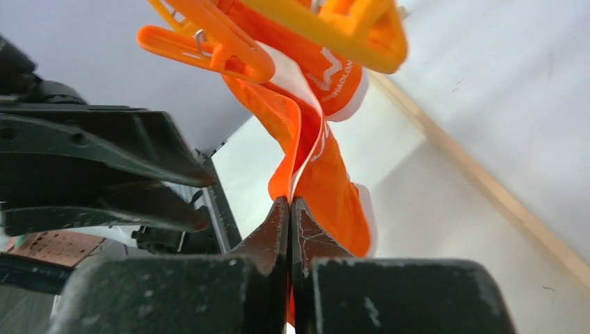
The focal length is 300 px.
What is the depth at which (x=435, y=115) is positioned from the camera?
0.465 meters

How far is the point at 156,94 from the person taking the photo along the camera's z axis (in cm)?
69.8

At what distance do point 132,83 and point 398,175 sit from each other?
1.931 feet

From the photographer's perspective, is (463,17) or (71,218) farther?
(463,17)

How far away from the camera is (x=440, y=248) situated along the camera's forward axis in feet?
1.225

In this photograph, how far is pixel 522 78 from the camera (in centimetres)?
41.8

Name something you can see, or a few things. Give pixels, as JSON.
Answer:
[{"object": "orange pegs", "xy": [209, 45]}]

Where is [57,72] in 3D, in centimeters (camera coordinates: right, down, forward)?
(-47.0, -19.1, 59.2)

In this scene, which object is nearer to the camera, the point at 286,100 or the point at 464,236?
the point at 286,100

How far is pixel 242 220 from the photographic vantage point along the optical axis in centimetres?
59.4

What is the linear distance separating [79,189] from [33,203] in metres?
0.025

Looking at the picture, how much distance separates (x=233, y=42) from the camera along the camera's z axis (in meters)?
0.129

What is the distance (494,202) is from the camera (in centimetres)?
36.0

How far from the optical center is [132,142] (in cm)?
20.0

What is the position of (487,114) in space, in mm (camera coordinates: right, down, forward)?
(274, -76, 421)

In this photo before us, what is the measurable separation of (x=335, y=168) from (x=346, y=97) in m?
0.078

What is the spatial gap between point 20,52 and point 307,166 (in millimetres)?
247
